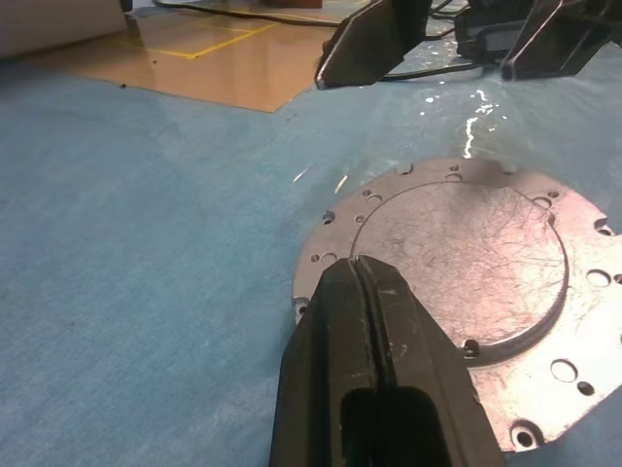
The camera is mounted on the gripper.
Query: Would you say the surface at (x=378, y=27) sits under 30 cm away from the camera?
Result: Yes.
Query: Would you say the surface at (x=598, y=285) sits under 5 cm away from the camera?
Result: No.
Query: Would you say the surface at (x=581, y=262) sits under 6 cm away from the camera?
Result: No.
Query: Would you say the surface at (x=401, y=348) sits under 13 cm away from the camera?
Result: Yes.
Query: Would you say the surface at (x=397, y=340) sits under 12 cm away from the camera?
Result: Yes.
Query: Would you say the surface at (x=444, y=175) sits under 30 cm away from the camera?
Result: Yes.
